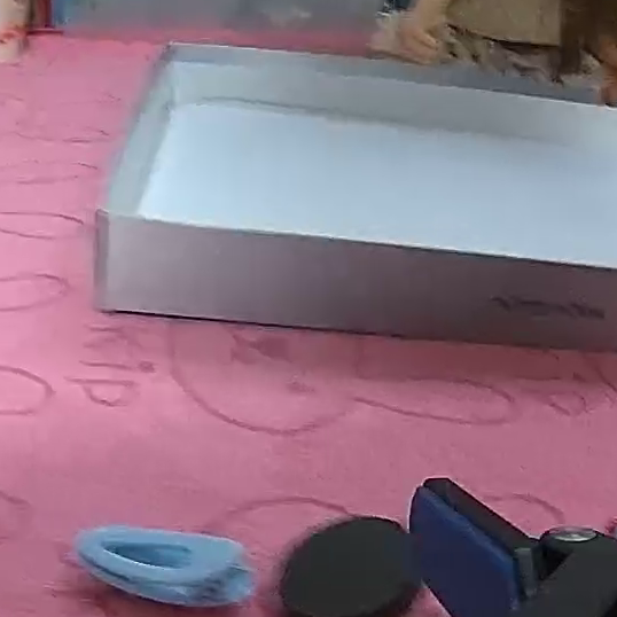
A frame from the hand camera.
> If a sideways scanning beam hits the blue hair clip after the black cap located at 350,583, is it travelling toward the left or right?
Left
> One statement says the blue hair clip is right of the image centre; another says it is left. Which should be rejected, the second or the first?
The first
